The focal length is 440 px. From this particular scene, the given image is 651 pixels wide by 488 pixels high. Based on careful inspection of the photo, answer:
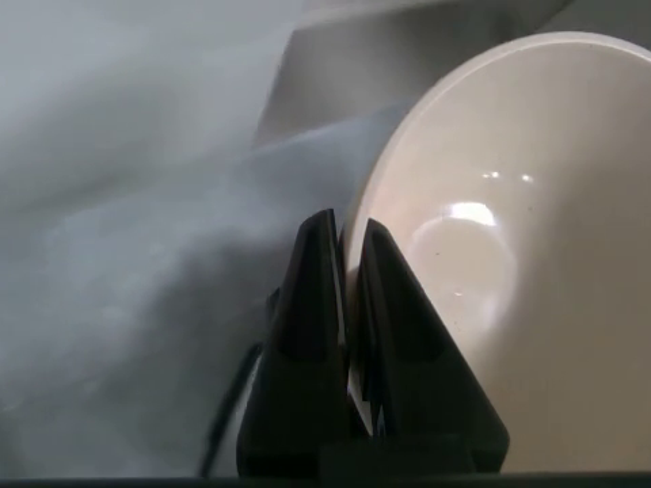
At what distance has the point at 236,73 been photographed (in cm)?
36.9

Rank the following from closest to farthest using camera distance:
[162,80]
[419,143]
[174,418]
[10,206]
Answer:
[419,143]
[162,80]
[10,206]
[174,418]

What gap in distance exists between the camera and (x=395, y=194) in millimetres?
145

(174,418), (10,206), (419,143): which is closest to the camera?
(419,143)

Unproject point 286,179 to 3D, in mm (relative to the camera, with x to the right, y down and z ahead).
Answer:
(-67, -110, 759)

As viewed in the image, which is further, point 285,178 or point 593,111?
point 285,178

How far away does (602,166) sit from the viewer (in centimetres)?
16.2

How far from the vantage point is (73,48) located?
254 millimetres

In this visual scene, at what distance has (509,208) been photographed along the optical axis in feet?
0.576

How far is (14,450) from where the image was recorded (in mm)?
595

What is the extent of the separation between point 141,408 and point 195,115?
46.6 cm

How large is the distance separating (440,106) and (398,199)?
0.112 feet

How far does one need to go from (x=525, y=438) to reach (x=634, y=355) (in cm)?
5.0

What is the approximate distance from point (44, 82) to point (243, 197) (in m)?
0.462

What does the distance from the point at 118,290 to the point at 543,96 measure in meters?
0.651

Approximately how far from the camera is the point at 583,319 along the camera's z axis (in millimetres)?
172

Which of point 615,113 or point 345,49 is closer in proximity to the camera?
point 615,113

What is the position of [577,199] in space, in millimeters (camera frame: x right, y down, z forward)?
(95, -17, 171)

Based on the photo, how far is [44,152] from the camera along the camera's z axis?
14.45 inches

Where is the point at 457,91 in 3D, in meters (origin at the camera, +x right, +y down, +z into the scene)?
(0.037, -0.042, 0.124)

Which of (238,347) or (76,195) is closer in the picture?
(76,195)

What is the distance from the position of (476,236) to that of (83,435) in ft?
2.219

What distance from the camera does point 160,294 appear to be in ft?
2.218
